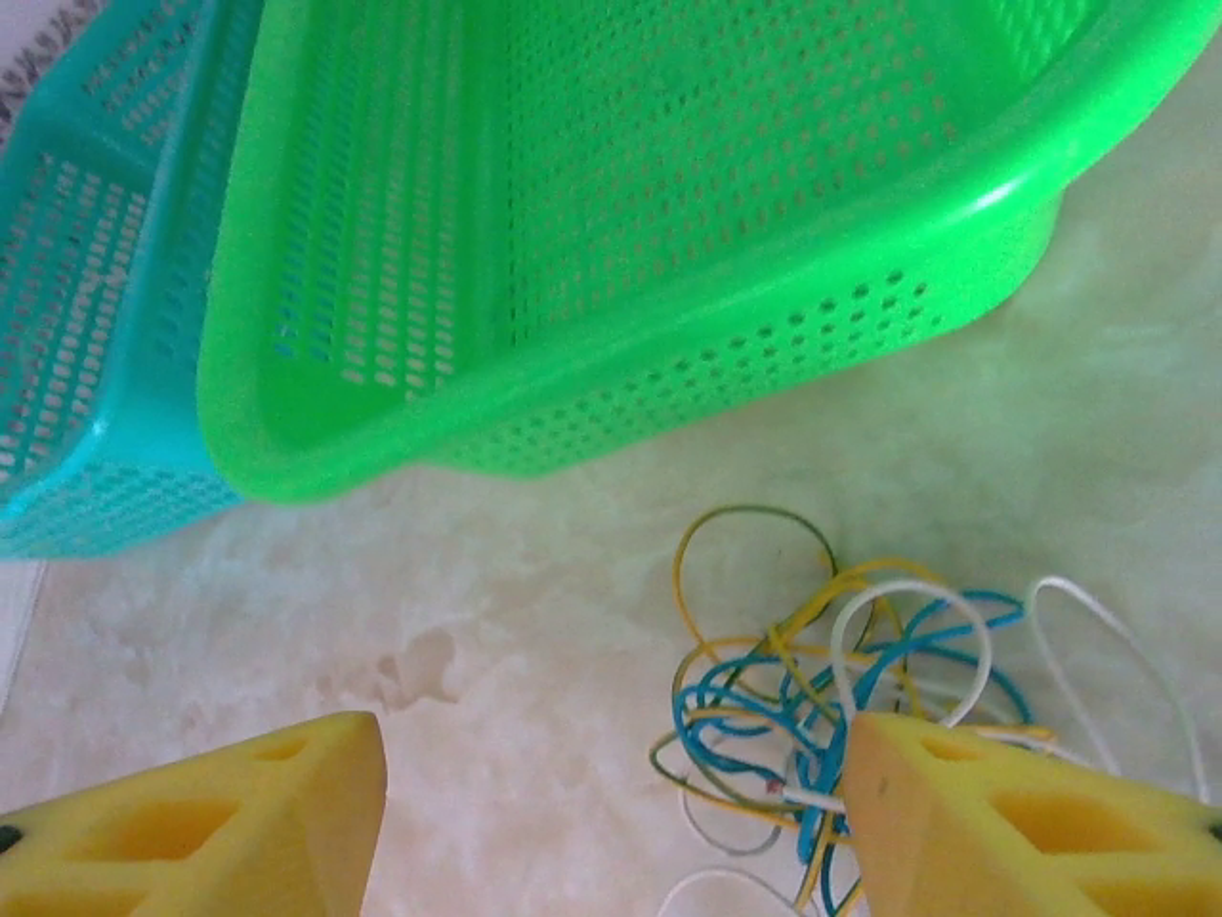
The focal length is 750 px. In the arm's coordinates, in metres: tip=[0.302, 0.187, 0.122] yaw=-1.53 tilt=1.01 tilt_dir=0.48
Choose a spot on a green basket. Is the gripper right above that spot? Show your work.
Green basket: pixel (531, 237)
Where the gripper would land: (881, 774)
Gap right in the picture ≈ -0.109 m
Gap up in the picture ≈ 0.208 m
Picture right, in the arm's axes = (cos(yaw), sin(yaw)) = (cos(-1.53), sin(-1.53)) = (0.041, -0.999)
Picture up, in the arm's axes = (-sin(yaw), cos(yaw)) = (0.999, 0.041)
Move = gap right × picture right + gap up × picture up = -0.109 × (0.041, -0.999) + 0.208 × (0.999, 0.041) = (0.203, 0.117) m
New position = tip + move = (0.302, 0.187) + (0.203, 0.117) = (0.505, 0.304) m
Distance to move = √(0.203² + 0.117²) = 0.234 m
Lined up (within 0.02 m)? 0.234 ≥ 0.02, so no
